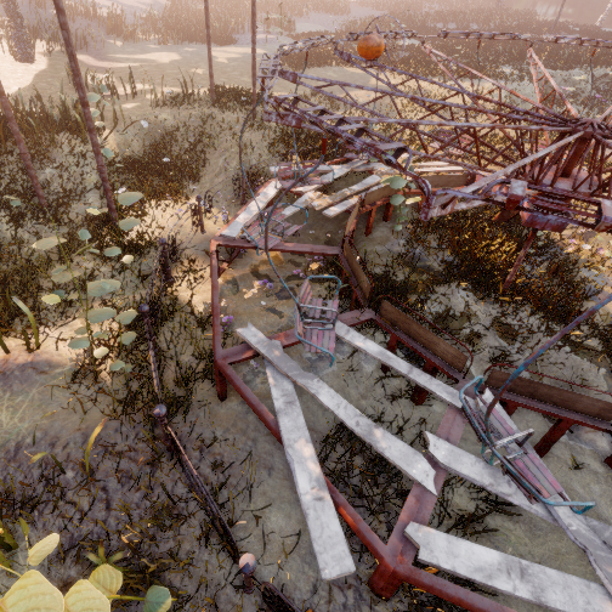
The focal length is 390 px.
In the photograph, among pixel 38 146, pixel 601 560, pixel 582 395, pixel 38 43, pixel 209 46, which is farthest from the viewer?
pixel 38 43

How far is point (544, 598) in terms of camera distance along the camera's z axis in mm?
3908

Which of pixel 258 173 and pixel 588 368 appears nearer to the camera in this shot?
pixel 588 368

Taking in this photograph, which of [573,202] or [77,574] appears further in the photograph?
[573,202]

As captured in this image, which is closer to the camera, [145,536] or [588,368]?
[145,536]

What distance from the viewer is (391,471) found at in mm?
5934

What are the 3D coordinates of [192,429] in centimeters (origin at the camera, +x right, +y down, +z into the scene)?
(-166, 175, 562)

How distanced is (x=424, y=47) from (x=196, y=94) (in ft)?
35.5

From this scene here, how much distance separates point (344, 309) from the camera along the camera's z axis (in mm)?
7682

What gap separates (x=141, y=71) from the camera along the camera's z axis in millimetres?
18729

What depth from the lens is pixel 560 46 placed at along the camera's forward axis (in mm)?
28468

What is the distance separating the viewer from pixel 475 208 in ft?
36.0

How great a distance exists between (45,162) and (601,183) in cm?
1270

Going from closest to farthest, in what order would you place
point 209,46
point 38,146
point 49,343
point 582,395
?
point 582,395 → point 49,343 → point 38,146 → point 209,46

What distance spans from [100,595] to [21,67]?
2240 cm

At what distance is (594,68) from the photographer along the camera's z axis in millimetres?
23829

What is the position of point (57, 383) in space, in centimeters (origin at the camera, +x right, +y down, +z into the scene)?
(-413, 126, 623)

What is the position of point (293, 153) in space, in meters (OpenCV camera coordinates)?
(-0.43, -4.73, 11.68)

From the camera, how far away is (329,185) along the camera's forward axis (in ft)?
37.1

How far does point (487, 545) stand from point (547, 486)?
5.66 ft

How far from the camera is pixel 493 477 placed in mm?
4684

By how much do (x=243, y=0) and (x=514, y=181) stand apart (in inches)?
1918

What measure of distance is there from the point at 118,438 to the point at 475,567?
4638mm
